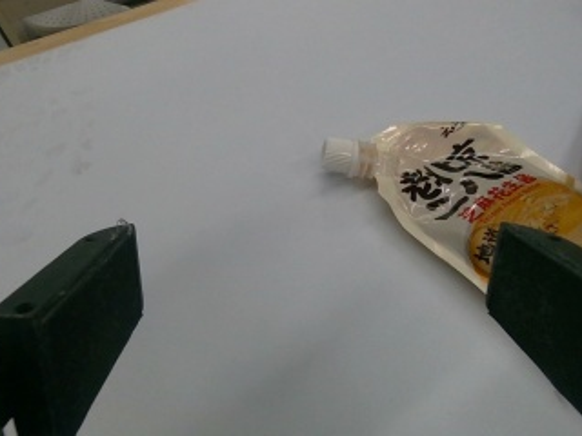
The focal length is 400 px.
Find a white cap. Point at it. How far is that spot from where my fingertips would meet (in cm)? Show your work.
Where the fingertips would meet: pixel (305, 244), depth ≈ 11.4 cm
White cap: pixel (339, 149), depth ≈ 20.1 cm
Forward = object depth − fingertip depth = 20.1 − 11.4 = 8.7 cm
Right of the fingertips ≈ 2.5 cm
Down from the fingertips ≈ -4.2 cm
Distance = √(forward² + right² + down²) = √(8.7² + 2.5² + (-4.2)²) = 10.0 cm
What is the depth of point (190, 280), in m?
0.184
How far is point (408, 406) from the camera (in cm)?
14.2
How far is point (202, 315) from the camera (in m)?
0.173
